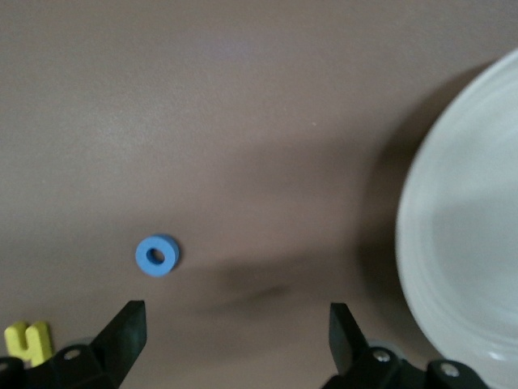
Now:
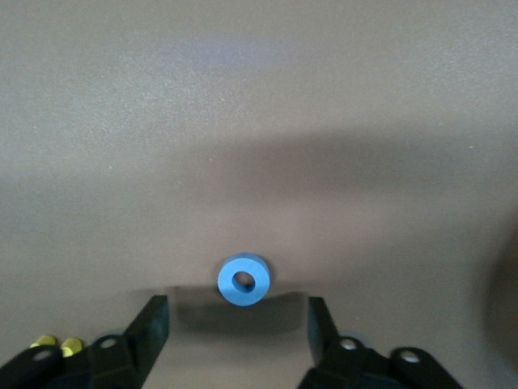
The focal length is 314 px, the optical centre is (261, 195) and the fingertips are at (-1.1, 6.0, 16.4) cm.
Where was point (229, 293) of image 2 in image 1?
[143, 265]
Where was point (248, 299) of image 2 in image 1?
[159, 270]
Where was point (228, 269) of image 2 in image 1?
[143, 245]
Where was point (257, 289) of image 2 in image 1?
[166, 262]
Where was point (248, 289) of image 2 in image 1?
[159, 262]
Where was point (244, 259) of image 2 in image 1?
[156, 238]
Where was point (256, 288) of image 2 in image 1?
[165, 261]
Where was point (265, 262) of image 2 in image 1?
[175, 242]
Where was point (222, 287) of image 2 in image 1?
[138, 259]
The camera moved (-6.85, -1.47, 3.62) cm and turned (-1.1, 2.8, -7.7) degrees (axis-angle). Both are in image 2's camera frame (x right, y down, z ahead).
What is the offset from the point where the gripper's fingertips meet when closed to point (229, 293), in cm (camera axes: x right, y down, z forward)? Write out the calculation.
Match in image 1: (143, 265)
Lens distortion: small
Corrected for the turn = (143, 265) rotated by (1.1, -2.8, 7.7) degrees = (118, 242)
Parallax in x = 118 - 229 = -111 px
Pixels from centre = 118 - 261 = -143 px
Depth = (focal length * move right - pixels from centre * move ahead) / parallax = (314 * (-6.85) - (-143) * 3.62) / (-111) = (-2150.9 - (-517.66)) / (-111) = -1633.24 / (-111) = 14.7 cm
Right of the camera = (x - centre x) * depth / focal length = (229 - 261) * 14.7 / 314 = -1.5 cm
Down from the camera = (y - centre y) * depth / focal length = (293 - 195) * 14.7 / 314 = 4.6 cm
From the fingertips = (right, down, depth) - fingertips = (-1.5, 4.6, 14.7) - (-1.1, 6.0, 16.4) = (-0.4, -1.4, -1.7) cm
If I closed now, would that point be between the fingertips? maybe
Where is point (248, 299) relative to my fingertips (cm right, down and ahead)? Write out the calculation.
Match in image 1: (159, 270)
Lens distortion: small
Corrected for the turn = (159, 270) rotated by (1.1, -2.8, 7.7) degrees = (133, 249)
Parallax in x = 133 - 248 = -115 px
Pixels from centre = 133 - 261 = -128 px
Depth = (focal length * move right - pixels from centre * move ahead) / parallax = (314 * (-6.85) - (-128) * 3.62) / (-115) = (-2150.9 - (-463.36)) / (-115) = -1687.54 / (-115) = 14.7 cm
Right of the camera = (x - centre x) * depth / focal length = (248 - 261) * 14.7 / 314 = -0.6 cm
Down from the camera = (y - centre y) * depth / focal length = (299 - 195) * 14.7 / 314 = 4.9 cm
From the fingertips = (right, down, depth) - fingertips = (-0.6, 4.9, 14.7) - (-1.1, 6.0, 16.4) = (0.5, -1.1, -1.7) cm
If I closed now, would that point be between the fingertips? maybe
